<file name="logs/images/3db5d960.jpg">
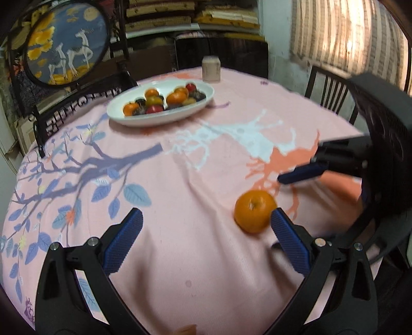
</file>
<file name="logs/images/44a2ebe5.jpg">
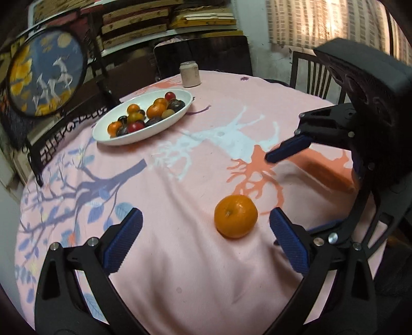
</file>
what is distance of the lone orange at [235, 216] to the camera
127mm.

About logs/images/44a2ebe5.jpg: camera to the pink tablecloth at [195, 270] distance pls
122mm.

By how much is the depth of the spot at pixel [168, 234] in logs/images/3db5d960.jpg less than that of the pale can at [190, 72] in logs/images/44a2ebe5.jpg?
332mm.

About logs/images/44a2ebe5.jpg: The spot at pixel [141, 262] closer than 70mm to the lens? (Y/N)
N.

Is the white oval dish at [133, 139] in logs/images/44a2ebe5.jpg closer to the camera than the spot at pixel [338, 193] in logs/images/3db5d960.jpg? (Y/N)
N.

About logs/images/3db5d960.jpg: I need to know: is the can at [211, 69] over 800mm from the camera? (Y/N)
N.

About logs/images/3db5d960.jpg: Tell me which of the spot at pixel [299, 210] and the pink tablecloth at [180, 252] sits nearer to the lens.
The pink tablecloth at [180, 252].

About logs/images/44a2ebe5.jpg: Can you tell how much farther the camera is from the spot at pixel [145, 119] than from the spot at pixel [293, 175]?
162mm.

